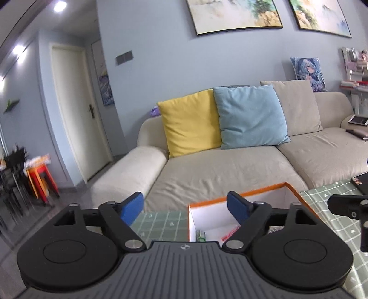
The range from the camera to the door at (76, 111) is 2.11 m.
Of the point at (76, 102) and the point at (123, 75), the one farther from the camera is the point at (76, 102).
Of the point at (71, 30) and the point at (224, 114), the lower depth value goes to the point at (224, 114).
From where the picture was taken, the point at (202, 146) is about 1.12 m away.
